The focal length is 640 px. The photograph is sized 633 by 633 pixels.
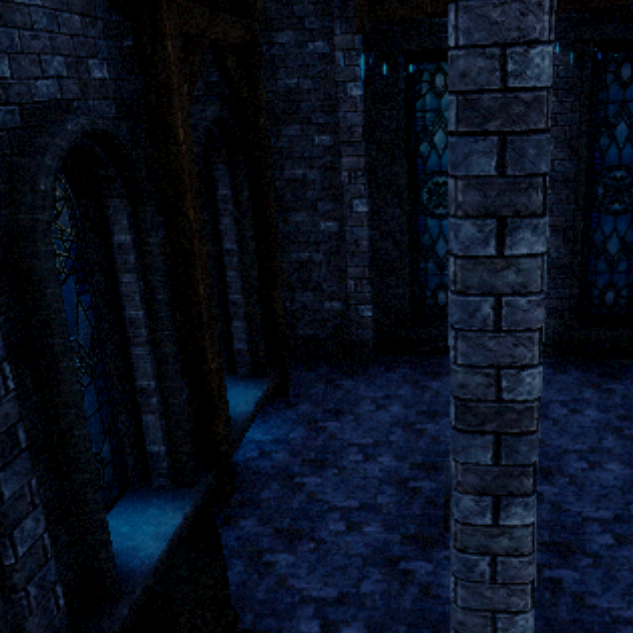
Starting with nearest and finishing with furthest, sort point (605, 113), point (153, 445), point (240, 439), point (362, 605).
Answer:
point (362, 605)
point (153, 445)
point (240, 439)
point (605, 113)

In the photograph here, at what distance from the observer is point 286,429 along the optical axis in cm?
992

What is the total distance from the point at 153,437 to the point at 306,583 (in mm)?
2266

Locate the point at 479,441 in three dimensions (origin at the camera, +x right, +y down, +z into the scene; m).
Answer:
(0.93, 0.70, 3.60)

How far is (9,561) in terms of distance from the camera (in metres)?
4.89

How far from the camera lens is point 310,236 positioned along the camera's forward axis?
11618 mm

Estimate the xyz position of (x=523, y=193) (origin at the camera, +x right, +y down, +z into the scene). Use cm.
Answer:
(104, -61, 311)

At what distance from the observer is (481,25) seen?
2911 mm

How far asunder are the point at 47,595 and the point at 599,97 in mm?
10244

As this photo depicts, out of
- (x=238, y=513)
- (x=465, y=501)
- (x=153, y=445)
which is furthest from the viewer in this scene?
(x=238, y=513)

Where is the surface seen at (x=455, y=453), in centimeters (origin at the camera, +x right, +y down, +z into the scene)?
(81, 79, 370)

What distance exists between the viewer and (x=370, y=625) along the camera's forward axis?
243 inches

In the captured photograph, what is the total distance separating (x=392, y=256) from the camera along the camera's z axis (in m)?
11.6

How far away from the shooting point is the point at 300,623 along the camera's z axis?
629cm

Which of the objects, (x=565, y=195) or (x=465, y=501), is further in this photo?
(x=565, y=195)

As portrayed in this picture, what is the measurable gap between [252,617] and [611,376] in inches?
290

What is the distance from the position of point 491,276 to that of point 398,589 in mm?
4444

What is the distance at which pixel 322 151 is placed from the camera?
11.1 m

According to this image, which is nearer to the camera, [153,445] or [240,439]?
[153,445]

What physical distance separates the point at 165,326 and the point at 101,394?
0.96 m

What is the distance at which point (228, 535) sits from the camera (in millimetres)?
7647

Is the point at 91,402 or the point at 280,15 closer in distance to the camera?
the point at 91,402

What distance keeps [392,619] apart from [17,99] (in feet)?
18.3
